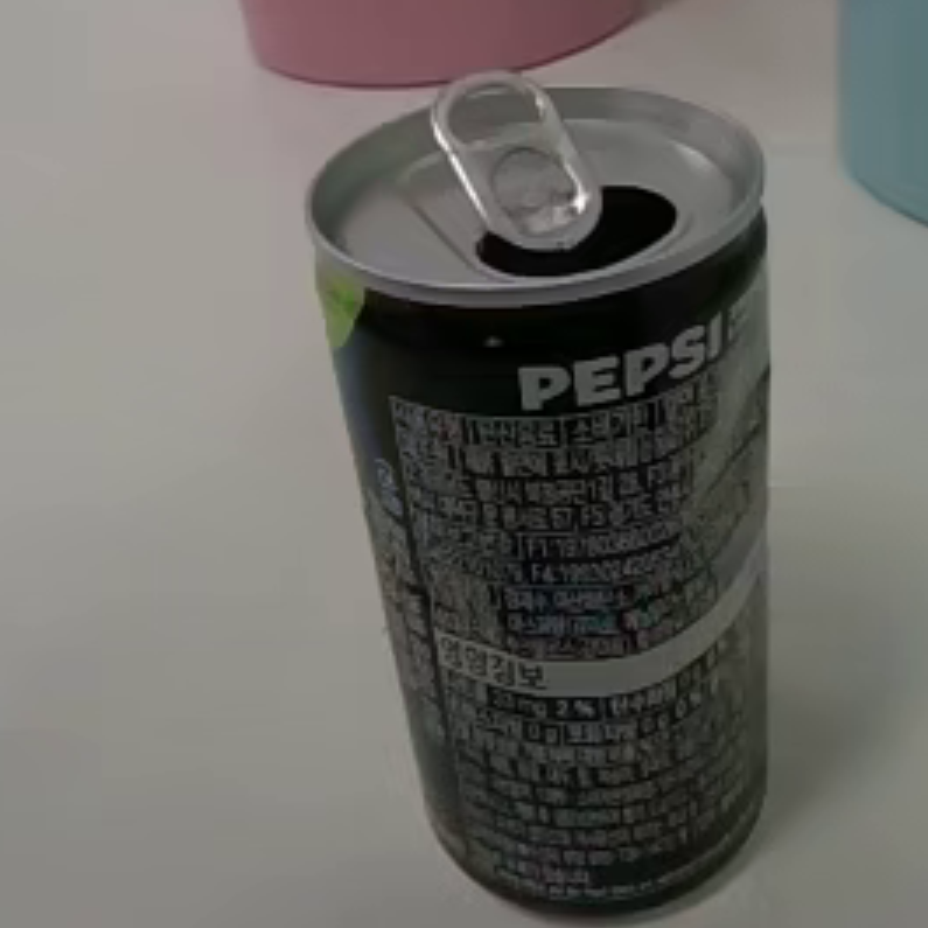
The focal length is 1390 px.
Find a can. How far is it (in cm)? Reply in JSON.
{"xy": [555, 523], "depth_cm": 15.1}
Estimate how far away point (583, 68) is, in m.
0.471
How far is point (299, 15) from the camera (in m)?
0.472
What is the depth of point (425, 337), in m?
0.142
